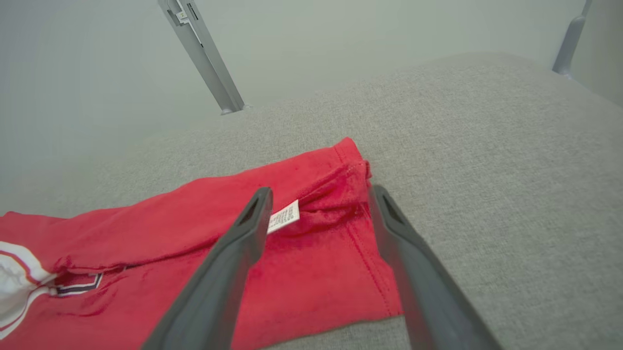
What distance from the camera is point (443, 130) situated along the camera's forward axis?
23.3 centimetres

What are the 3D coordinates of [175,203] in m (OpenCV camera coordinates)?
(-0.127, 0.027, 0.223)

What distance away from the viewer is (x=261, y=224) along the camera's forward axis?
3.55 inches

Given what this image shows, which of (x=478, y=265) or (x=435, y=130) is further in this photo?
(x=435, y=130)

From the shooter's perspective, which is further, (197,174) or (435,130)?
(197,174)

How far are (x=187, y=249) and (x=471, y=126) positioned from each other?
0.28m

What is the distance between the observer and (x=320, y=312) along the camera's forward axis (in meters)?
0.15

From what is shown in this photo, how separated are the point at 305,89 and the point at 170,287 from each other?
2.011 feet

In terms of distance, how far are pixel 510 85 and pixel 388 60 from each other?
44.0cm

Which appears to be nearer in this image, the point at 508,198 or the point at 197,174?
the point at 508,198

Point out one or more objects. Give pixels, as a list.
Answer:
- label (283,216)

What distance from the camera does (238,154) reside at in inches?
11.16

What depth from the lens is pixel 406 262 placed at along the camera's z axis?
7.1 centimetres

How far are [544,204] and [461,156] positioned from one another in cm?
6.6

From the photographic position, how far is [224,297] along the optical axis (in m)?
0.06

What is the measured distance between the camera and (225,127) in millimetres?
356

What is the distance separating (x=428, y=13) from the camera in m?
0.58

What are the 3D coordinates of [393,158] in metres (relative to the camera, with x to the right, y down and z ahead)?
(0.075, -0.015, 0.220)
